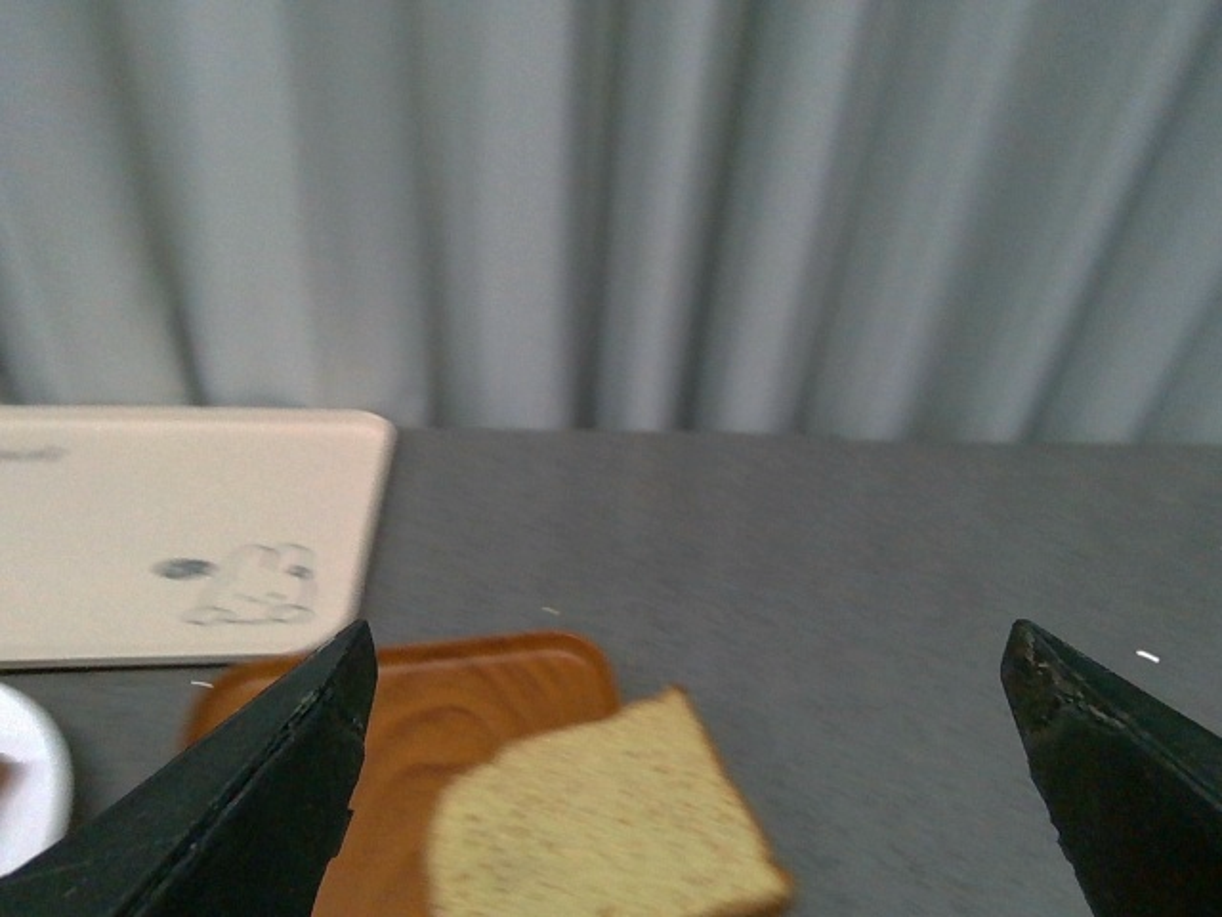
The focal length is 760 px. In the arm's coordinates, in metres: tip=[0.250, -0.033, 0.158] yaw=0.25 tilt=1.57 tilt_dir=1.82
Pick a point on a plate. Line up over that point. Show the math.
Plate: pixel (35, 788)
Where the gripper would land: below the image
Error right in the image ≈ -0.255 m
Error up in the image ≈ 0.147 m
Image right, in the arm's axes = (cos(yaw), sin(yaw)) = (cos(0.25), sin(0.25)) = (0.969, 0.247)
Image up, in the arm's axes = (-sin(yaw), cos(yaw)) = (-0.247, 0.969)
Move = error right × image right + error up × image up = -0.255 × (0.969, 0.247) + 0.147 × (-0.247, 0.969) = (-0.283, 0.079) m
Target = tip + move = (0.250, -0.033) + (-0.283, 0.079) = (-0.033, 0.046) m
Length of the move = √((-0.283)² + 0.079²) = 0.294 m
Already lined up (within 0.02 m)? 0.294 ≥ 0.02, so no
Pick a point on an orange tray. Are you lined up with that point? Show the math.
Orange tray: pixel (451, 702)
Where the gripper would land: below the image
Error right in the image ≈ -0.080 m
Error up in the image ≈ 0.224 m
Image right, in the arm's axes = (cos(yaw), sin(yaw)) = (cos(0.25), sin(0.25)) = (0.969, 0.247)
Image up, in the arm's axes = (-sin(yaw), cos(yaw)) = (-0.247, 0.969)
Move = error right × image right + error up × image up = -0.080 × (0.969, 0.247) + 0.224 × (-0.247, 0.969) = (-0.133, 0.197) m
Target = tip + move = (0.250, -0.033) + (-0.133, 0.197) = (0.117, 0.164) m
Length of the move = √((-0.133)² + 0.197²) = 0.238 m
Lined up (within 0.02 m)? 0.238 ≥ 0.02, so no
